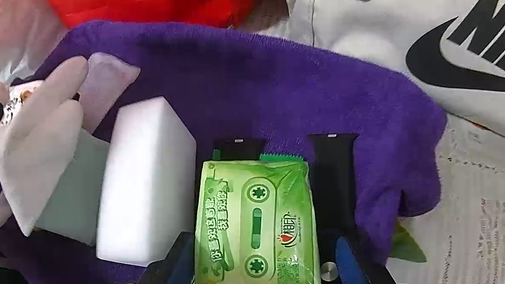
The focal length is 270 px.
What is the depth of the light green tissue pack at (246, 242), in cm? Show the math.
Physical size ≈ 5.2 cm
Opposite edges: (196, 243), (316, 242)
Apparent size = √((316 - 196)² + (243 - 242)²) = 120 px
Distance from the camera = focal length · physical size / apparent size = 270 · 5.2 / 120 = 11.7 cm
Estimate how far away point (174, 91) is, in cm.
18.8
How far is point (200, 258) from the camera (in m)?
0.107
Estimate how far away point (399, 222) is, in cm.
14.4
